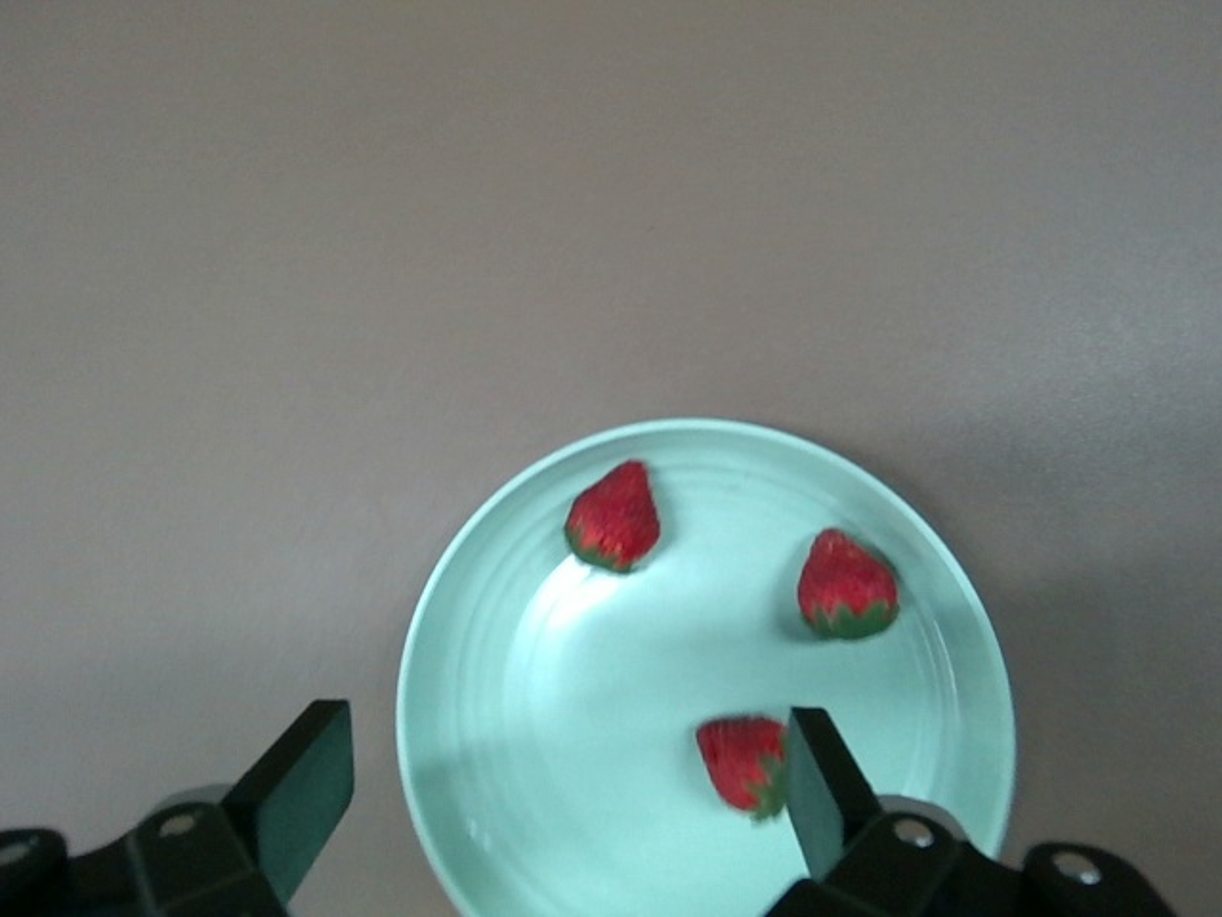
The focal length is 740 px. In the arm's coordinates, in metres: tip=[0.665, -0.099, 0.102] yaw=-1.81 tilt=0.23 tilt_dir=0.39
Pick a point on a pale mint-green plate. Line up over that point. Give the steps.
Pale mint-green plate: pixel (558, 679)
Spot straight below the gripper: (629, 668)
Gap right in the image: about -0.026 m
Gap up in the image: about -0.003 m
Image right, in the arm's axes = (cos(yaw), sin(yaw)) = (cos(-1.81), sin(-1.81)) = (-0.237, -0.972)
Image up, in the arm's axes = (-sin(yaw), cos(yaw)) = (0.972, -0.237)
Move = gap right * image right + gap up * image up = -0.026 * (-0.237, -0.972) + (-0.003) * (0.972, -0.237) = (0.003, 0.026) m
New position = tip + move = (0.665, -0.099) + (0.003, 0.026) = (0.668, -0.073) m
Length of the move = sqrt(0.003^2 + 0.026^2) = 0.026 m
Lined up before the move (within 0.02 m)? 0.026 >= 0.02, so no
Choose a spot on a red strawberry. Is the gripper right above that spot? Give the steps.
Red strawberry: pixel (613, 530)
Spot straight below the gripper: (629, 668)
Gap right in the image: about -0.001 m
Gap up in the image: about 0.049 m
Image right, in the arm's axes = (cos(yaw), sin(yaw)) = (cos(-1.81), sin(-1.81)) = (-0.237, -0.972)
Image up, in the arm's axes = (-sin(yaw), cos(yaw)) = (0.972, -0.237)
Move = gap right * image right + gap up * image up = -0.001 * (-0.237, -0.972) + 0.049 * (0.972, -0.237) = (0.048, -0.011) m
New position = tip + move = (0.665, -0.099) + (0.048, -0.011) = (0.713, -0.110) m
Length of the move = sqrt(0.048^2 + (-0.011)^2) = 0.049 m
Lined up (within 0.02 m)? 0.049 >= 0.02, so no
